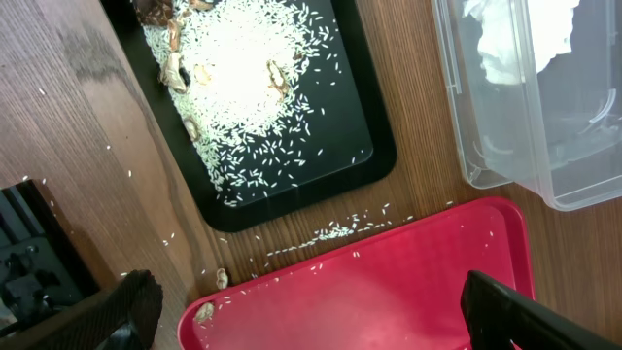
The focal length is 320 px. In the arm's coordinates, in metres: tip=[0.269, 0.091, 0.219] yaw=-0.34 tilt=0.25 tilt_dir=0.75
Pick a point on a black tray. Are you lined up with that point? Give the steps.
Black tray: pixel (351, 131)
Where the gripper would land: (284, 156)
Offset right in the image ≈ 0.068 m
Offset up in the image ≈ 0.025 m
Image right, in the arm's axes = (cos(yaw), sin(yaw)) = (cos(-0.34), sin(-0.34)) = (0.943, -0.333)
Image up, in the arm's axes = (-sin(yaw), cos(yaw)) = (0.333, 0.943)
Move = offset right · image right + offset up · image up = 0.068 · (0.943, -0.333) + 0.025 · (0.333, 0.943) = (0.072, 0.001) m
Target = tip + move = (0.269, 0.091) + (0.072, 0.001) = (0.341, 0.092) m
Distance to move = √(0.072² + 0.001²) = 0.072 m
Lined up (within 0.02 m)? 0.072 ≥ 0.02, so no
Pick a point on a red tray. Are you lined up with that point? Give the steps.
Red tray: pixel (367, 297)
Where the gripper would land: (284, 156)
Offset right in the image ≈ 0.096 m
Offset up in the image ≈ -0.171 m
Image right, in the arm's axes = (cos(yaw), sin(yaw)) = (cos(-0.34), sin(-0.34)) = (0.943, -0.333)
Image up, in the arm's axes = (-sin(yaw), cos(yaw)) = (0.333, 0.943)
Move = offset right · image right + offset up · image up = 0.096 · (0.943, -0.333) + (-0.171) · (0.333, 0.943) = (0.034, -0.193) m
Target = tip + move = (0.269, 0.091) + (0.034, -0.193) = (0.303, -0.102) m
Distance to move = √(0.034² + (-0.193)²) = 0.196 m
Lined up (within 0.02 m)? 0.196 ≥ 0.02, so no
